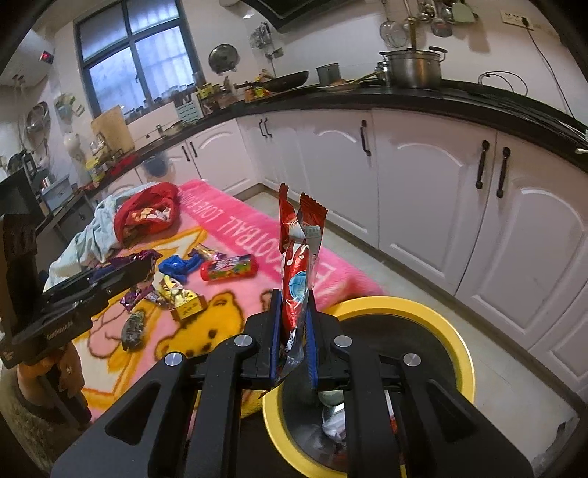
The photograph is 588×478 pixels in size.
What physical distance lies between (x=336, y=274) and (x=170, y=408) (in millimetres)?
286

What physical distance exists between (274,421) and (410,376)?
23.6cm

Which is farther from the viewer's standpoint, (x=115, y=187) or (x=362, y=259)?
(x=115, y=187)

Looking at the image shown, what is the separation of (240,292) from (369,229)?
748mm

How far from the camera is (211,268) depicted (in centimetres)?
34.1

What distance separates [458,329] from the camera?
0.628 m

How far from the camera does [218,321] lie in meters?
0.289

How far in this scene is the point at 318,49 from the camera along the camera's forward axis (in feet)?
3.646

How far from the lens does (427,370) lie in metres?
0.058

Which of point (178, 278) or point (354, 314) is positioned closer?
point (354, 314)

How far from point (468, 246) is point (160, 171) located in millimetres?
1730

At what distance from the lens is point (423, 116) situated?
17.52 inches

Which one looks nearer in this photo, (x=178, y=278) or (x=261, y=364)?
(x=261, y=364)

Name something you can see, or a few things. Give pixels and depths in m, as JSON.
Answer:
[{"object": "dark wrapper", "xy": [134, 328], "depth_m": 0.284}, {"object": "gold packet", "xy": [183, 300], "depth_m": 0.293}, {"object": "tall red snack wrapper", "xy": [297, 257], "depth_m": 0.113}, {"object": "purple wrapper", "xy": [141, 289], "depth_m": 0.170}, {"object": "red candy pack", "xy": [229, 270], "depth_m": 0.335}, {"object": "bin", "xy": [431, 314], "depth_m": 0.259}]

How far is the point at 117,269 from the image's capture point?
0.451 ft

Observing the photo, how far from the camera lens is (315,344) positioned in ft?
0.257

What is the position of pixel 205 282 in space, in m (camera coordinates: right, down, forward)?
(-0.145, 0.070, 0.355)

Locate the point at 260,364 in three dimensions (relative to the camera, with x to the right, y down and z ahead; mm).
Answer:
(-11, 42, 68)
